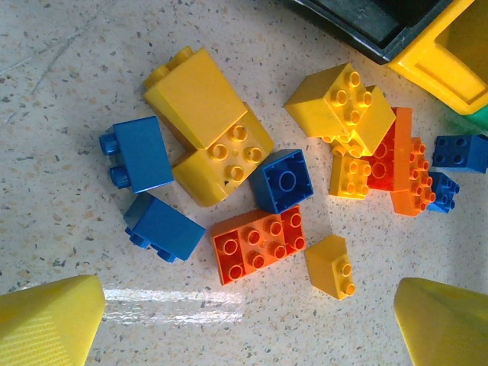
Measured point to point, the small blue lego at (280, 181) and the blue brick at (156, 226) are eight centimetres apart.
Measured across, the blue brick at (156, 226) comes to two centimetres.
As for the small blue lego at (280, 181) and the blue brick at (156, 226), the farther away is the small blue lego.
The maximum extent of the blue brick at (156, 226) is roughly four centimetres.
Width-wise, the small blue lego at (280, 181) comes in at four centimetres.
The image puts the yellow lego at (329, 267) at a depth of twenty centimetres.
